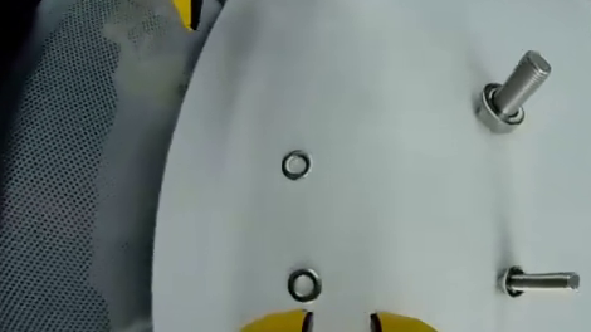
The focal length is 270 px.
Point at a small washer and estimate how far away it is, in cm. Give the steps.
Pixel: (303, 282)
Edges: (288, 285), (321, 285)
Size in pixels = 321 − 288 = 33 px
Actual size ≈ 1.9 cm
Depth = focal length × actual size / size in pixels = 270 × 1.9 / 33 = 15.5 cm
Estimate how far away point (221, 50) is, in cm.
19.6
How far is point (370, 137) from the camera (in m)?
0.16
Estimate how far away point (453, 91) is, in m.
0.17
